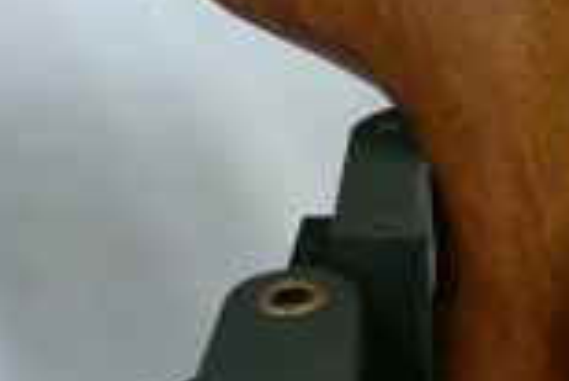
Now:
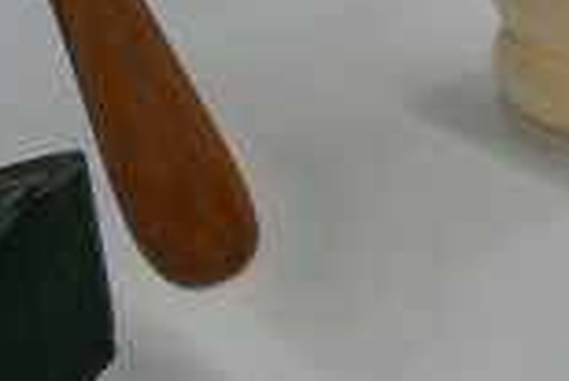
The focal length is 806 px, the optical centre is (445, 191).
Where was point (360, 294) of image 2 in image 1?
out of view
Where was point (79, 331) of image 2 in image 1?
on the gripper
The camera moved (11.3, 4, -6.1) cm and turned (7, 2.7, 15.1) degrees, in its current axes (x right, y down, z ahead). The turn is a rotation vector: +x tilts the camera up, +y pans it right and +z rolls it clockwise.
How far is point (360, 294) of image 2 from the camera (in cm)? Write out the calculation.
Same point in image 1: out of view, so can't triangulate
Depth ≈ 25.3 cm
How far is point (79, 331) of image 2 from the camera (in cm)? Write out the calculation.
Same point in image 1: it moves with the camera, so can't triangulate
Depth ≈ 8.3 cm
